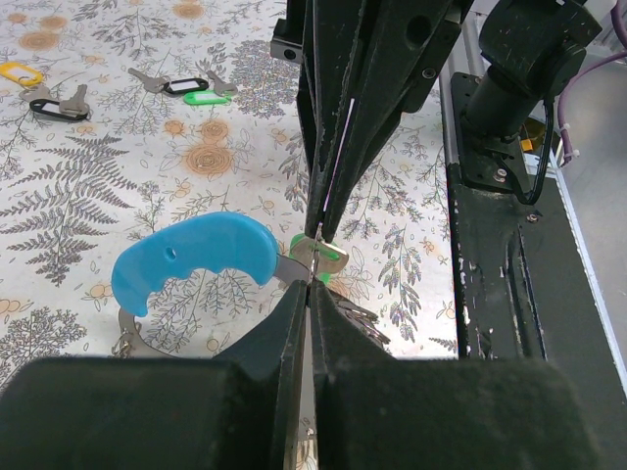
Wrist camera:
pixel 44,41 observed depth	0.42 meters
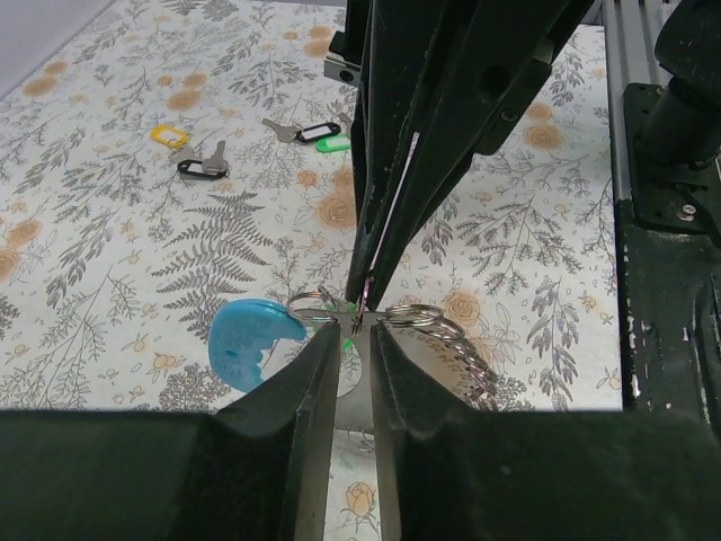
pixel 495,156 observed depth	0.42 meters
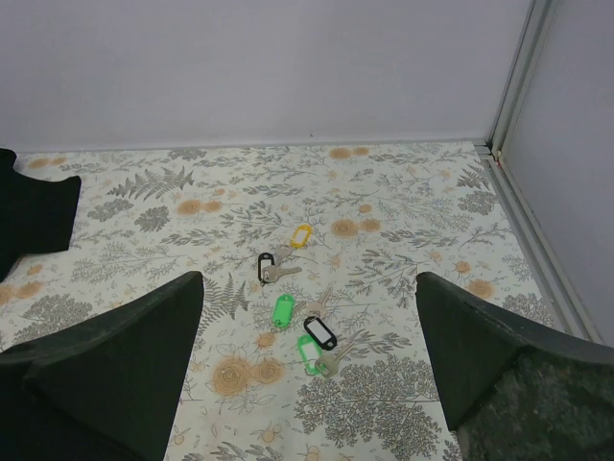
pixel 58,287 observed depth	0.52 meters
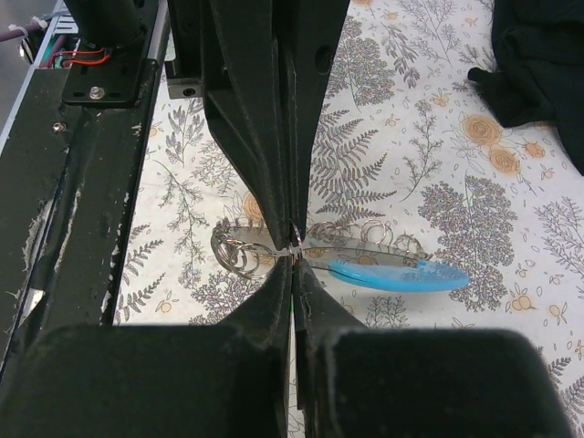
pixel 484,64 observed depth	0.41 meters
